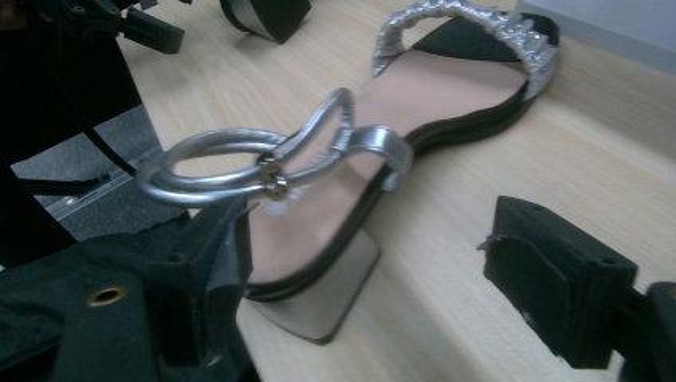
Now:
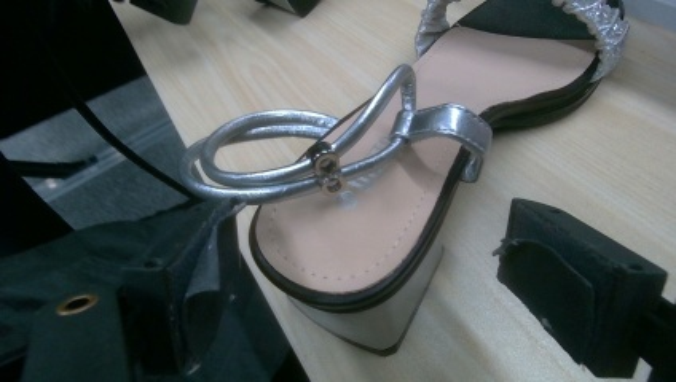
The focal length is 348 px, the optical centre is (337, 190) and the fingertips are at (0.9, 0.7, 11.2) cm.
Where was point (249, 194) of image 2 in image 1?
[201, 198]
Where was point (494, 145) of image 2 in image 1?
[434, 158]
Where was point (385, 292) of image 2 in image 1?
[300, 282]
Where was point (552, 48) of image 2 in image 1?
[492, 70]
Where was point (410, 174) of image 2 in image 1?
[343, 184]
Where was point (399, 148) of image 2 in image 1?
[337, 161]
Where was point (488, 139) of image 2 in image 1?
[406, 155]
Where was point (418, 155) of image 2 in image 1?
[352, 167]
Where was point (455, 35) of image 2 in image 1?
[408, 58]
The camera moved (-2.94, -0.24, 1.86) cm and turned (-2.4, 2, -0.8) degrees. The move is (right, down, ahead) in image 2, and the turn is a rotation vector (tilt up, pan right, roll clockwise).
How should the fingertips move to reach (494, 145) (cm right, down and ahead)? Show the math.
Same point in image 1: (434, 158)
Lens distortion: small
Corrected for the turn = (434, 158) rotated by (2.4, -2, 0.8) degrees = (422, 145)
Parallax in x = 422 - 494 = -72 px
Pixels from centre = 422 - 337 = 85 px
Depth = (focal length · move right - pixels from centre · move ahead) / parallax = (348 · (-2.94) - 85 · 1.86) / (-72) = (-1023.12 - 158.1) / (-72) = -1181.22 / (-72) = 16.4 cm
Right of the camera = (x - centre x) · depth / focal length = (494 - 337) · 16.4 / 348 = 7.4 cm
Down from the camera = (y - centre y) · depth / focal length = (145 - 190) · 16.4 / 348 = -2.1 cm
Offset = (right, down, depth) - fingertips = (7.4, -2.1, 16.4) - (0.9, 0.7, 11.2) = (6.5, -2.8, 5.2) cm
Would closing now pinch that exact spot? no
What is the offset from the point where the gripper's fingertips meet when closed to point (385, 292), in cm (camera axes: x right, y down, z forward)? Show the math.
Same point in image 1: (300, 282)
Lens distortion: small
Corrected for the turn = (300, 282) rotated by (2.4, -2, 0.8) degrees = (287, 266)
Parallax in x = 287 - 385 = -98 px
Pixels from centre = 287 - 337 = -50 px
Depth = (focal length · move right - pixels from centre · move ahead) / parallax = (348 · (-2.94) - (-50) · 1.86) / (-98) = (-1023.12 - (-93)) / (-98) = -930.12 / (-98) = 9.5 cm
Right of the camera = (x - centre x) · depth / focal length = (385 - 337) · 9.5 / 348 = 1.3 cm
Down from the camera = (y - centre y) · depth / focal length = (292 - 190) · 9.5 / 348 = 2.8 cm
Offset = (right, down, depth) - fingertips = (1.3, 2.8, 9.5) - (0.9, 0.7, 11.2) = (0.4, 2.1, -1.7) cm
Would closing now pinch that exact spot? maybe
